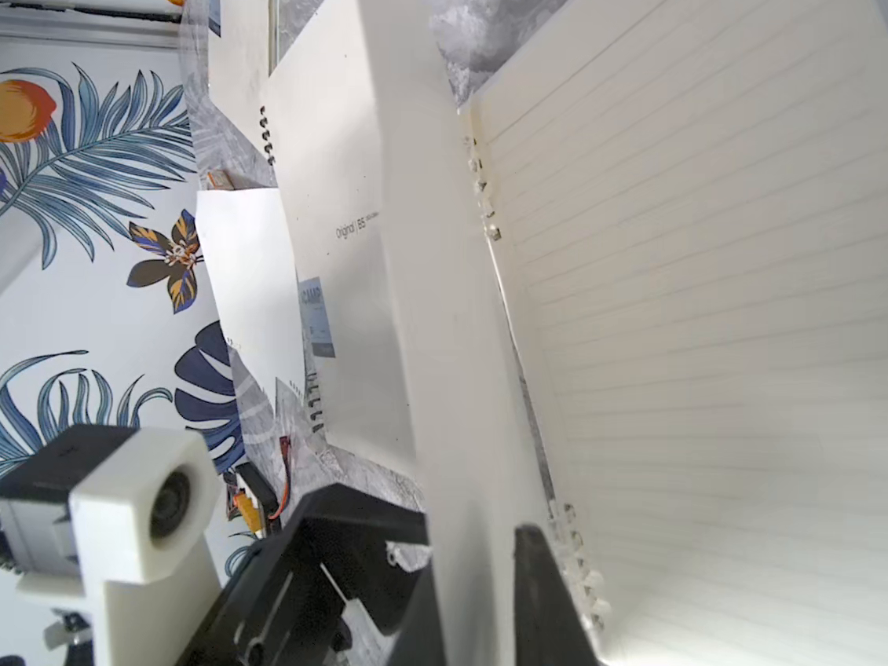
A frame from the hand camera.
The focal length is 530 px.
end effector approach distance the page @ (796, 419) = 4.0 cm
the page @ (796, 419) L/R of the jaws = right
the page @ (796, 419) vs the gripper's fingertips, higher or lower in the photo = higher
